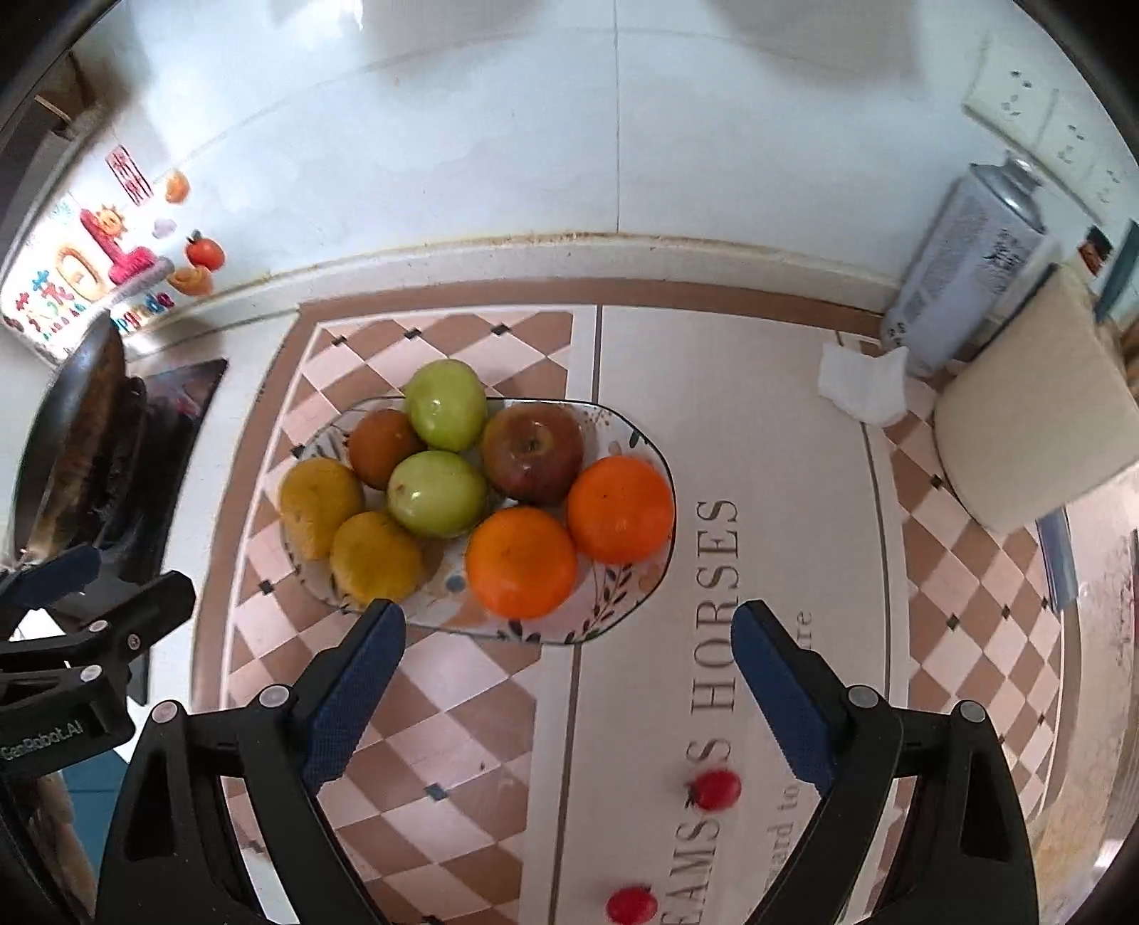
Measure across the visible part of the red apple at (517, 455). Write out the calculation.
Actual size ≈ 6.0 cm
Endpoints: (480, 455), (584, 455)
Size in pixels = 584 − 480 = 104 px
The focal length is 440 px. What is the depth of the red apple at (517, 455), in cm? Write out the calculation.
Depth = focal length × actual size / size in pixels = 440 × 6.0 / 104 = 25.4 cm
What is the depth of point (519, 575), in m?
0.223
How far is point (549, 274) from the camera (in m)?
0.368
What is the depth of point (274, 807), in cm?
4.2
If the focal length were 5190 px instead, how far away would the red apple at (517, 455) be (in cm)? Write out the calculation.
Depth = focal length × actual size / size in pixels = 5190 × 6.0 / 104 = 299.4 cm
